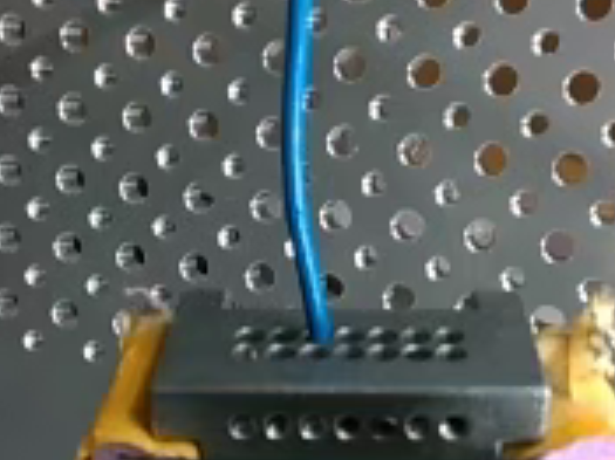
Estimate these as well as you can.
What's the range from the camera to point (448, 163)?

27.3 centimeters.

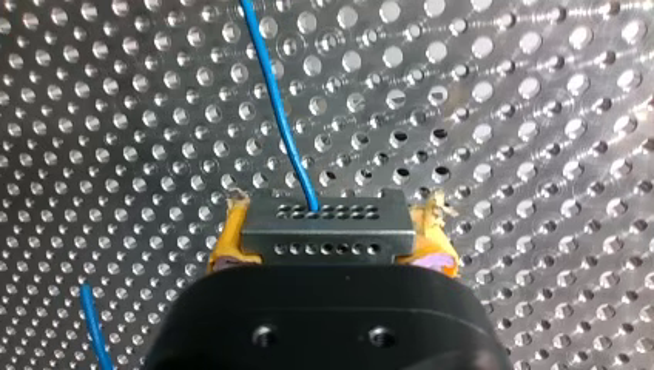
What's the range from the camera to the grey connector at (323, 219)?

12.1 centimeters.

